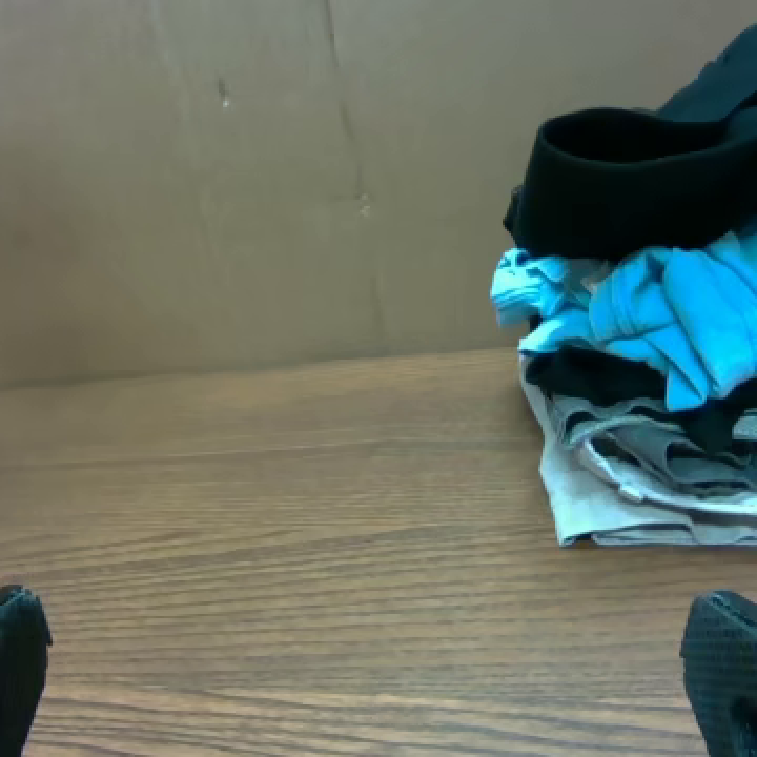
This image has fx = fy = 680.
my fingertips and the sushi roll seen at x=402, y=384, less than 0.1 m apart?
I don't see any sushi roll in this image.
